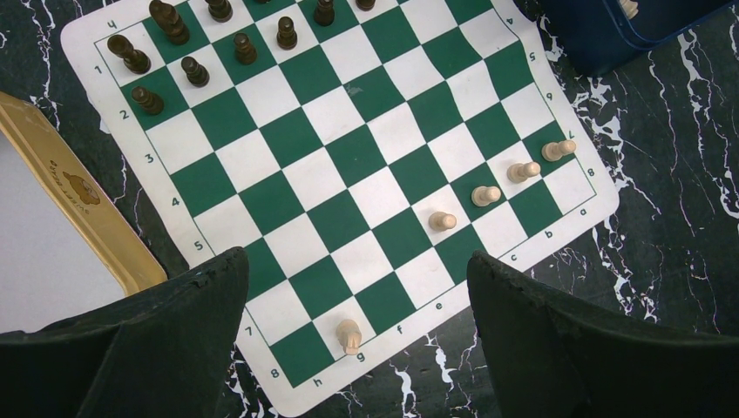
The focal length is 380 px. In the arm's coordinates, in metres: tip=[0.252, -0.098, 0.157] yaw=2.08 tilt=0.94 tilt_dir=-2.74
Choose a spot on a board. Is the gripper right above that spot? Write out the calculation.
Board: pixel (299, 161)
Going straight down, the gripper lands at: (333, 246)
Gap right in the image ~ -0.027 m
Gap up in the image ~ 0.065 m
Image right, in the arm's axes = (cos(yaw), sin(yaw)) = (cos(2.08), sin(2.08)) = (-0.487, 0.873)
Image up, in the arm's axes = (-sin(yaw), cos(yaw)) = (-0.873, -0.487)
Move = gap right * image right + gap up * image up = -0.027 * (-0.487, 0.873) + 0.065 * (-0.873, -0.487) = (-0.044, -0.055) m
Target = tip + move = (0.252, -0.098) + (-0.044, -0.055) = (0.208, -0.153) m
Length of the move = sqrt((-0.044)**2 + (-0.055)**2) = 0.070 m
Lined up (within 0.02 m)? 0.070 >= 0.02, so no
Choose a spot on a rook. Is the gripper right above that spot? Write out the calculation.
Rook: pixel (137, 61)
Going straight down, the gripper lands at: (333, 246)
Gap right in the image ~ -0.142 m
Gap up in the image ~ 0.133 m
Image right, in the arm's axes = (cos(yaw), sin(yaw)) = (cos(2.08), sin(2.08)) = (-0.487, 0.873)
Image up, in the arm's axes = (-sin(yaw), cos(yaw)) = (-0.873, -0.487)
Move = gap right * image right + gap up * image up = -0.142 * (-0.487, 0.873) + 0.133 * (-0.873, -0.487) = (-0.047, -0.189) m
Target = tip + move = (0.252, -0.098) + (-0.047, -0.189) = (0.205, -0.287) m
Length of the move = sqrt((-0.047)**2 + (-0.189)**2) = 0.195 m
Lined up (within 0.02 m)? 0.195 >= 0.02, so no
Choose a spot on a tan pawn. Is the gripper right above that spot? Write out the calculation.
Tan pawn: pixel (555, 150)
Going straight down, the gripper lands at: (333, 246)
Gap right in the image ~ 0.179 m
Gap up in the image ~ 0.078 m
Image right, in the arm's axes = (cos(yaw), sin(yaw)) = (cos(2.08), sin(2.08)) = (-0.487, 0.873)
Image up, in the arm's axes = (-sin(yaw), cos(yaw)) = (-0.873, -0.487)
Move = gap right * image right + gap up * image up = 0.179 * (-0.487, 0.873) + 0.078 * (-0.873, -0.487) = (-0.155, 0.118) m
Target = tip + move = (0.252, -0.098) + (-0.155, 0.118) = (0.097, 0.020) m
Length of the move = sqrt((-0.155)**2 + 0.118**2) = 0.195 m
Lined up (within 0.02 m)? 0.195 >= 0.02, so no
